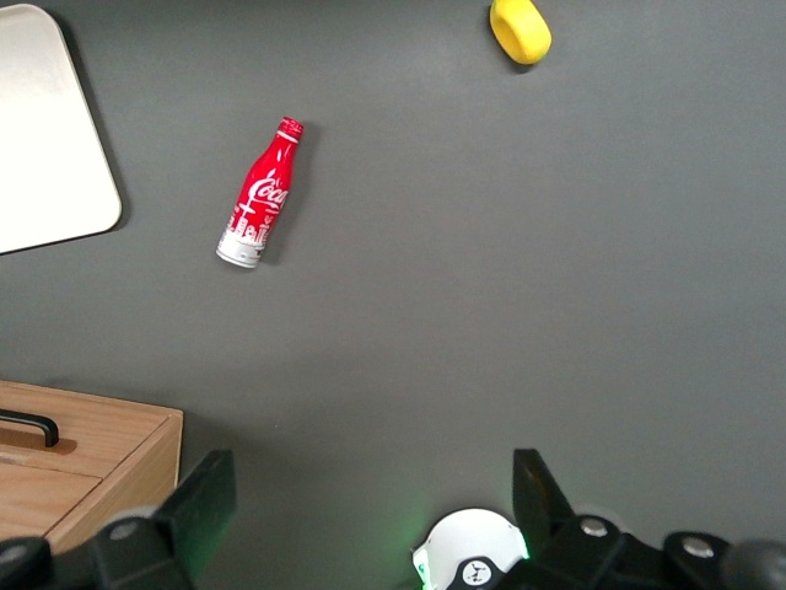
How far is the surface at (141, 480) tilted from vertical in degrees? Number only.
0

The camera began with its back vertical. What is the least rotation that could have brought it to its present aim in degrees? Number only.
76

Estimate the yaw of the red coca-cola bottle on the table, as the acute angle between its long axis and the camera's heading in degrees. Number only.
29

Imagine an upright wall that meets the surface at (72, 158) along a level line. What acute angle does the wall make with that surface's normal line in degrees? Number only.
1

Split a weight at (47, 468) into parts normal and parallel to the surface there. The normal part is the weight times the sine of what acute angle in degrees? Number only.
0

